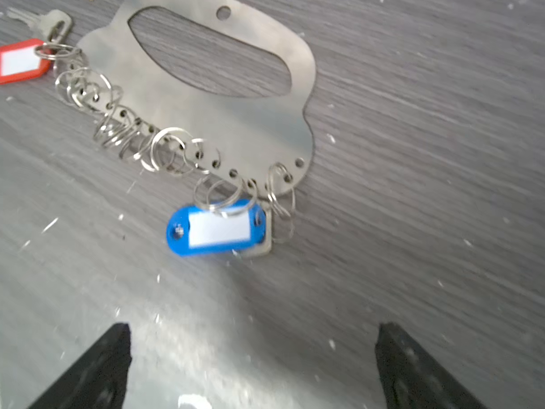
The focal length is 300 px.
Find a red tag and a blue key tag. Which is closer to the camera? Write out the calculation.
Red tag: pixel (14, 65), depth ≈ 18.3 cm
Blue key tag: pixel (202, 233), depth ≈ 14.2 cm
Compare the depths: 14.2 < 18.3
Closer to the camera: blue key tag
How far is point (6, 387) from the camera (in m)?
0.152
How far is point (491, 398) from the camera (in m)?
0.114
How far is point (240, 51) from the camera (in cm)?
15.9
